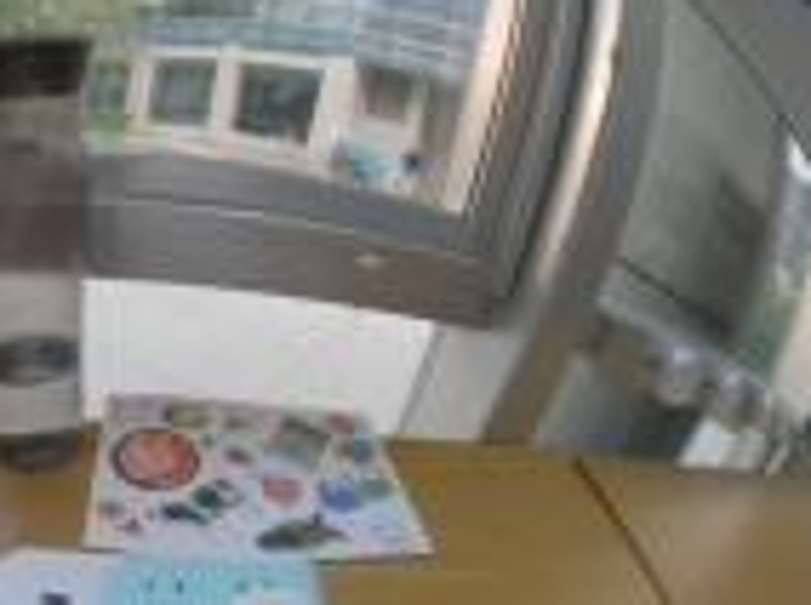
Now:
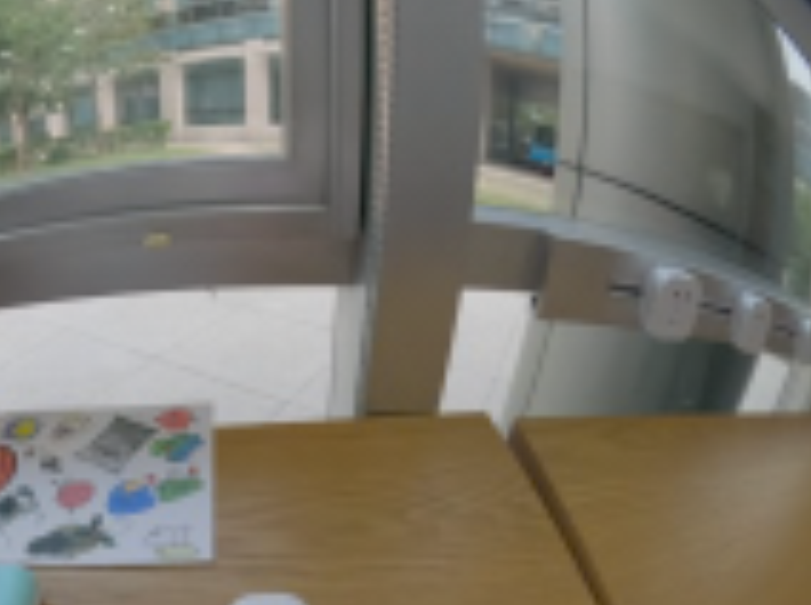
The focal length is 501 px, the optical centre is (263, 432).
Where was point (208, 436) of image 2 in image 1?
[377, 444]
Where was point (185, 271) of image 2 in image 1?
[363, 290]
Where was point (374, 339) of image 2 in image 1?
[511, 381]
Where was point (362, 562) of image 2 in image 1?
[528, 555]
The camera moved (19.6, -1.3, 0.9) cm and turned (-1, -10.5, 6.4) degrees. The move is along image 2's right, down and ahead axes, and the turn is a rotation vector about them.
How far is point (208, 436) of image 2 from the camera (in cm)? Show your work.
In image 1: (377, 444)
Lens distortion: small
With the camera's turn undone = (377, 444) rotated by (1, 10.5, -6.4) degrees = (479, 417)
Shift in x = 479 − 208 = 271 px
Pixels from centre = 479 − 263 = 216 px
Depth = (focal length × move right − pixels from centre × move ahead) / shift = (501 × 19.6 − 216 × 0.9) / 271 = (9819.6 − 194.4) / 271 = 9625.2 / 271 = 35.5 cm
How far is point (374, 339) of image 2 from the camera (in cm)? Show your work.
In image 1: (511, 381)
Lens distortion: too large to triangulate
Depth ≈ 33.5 cm
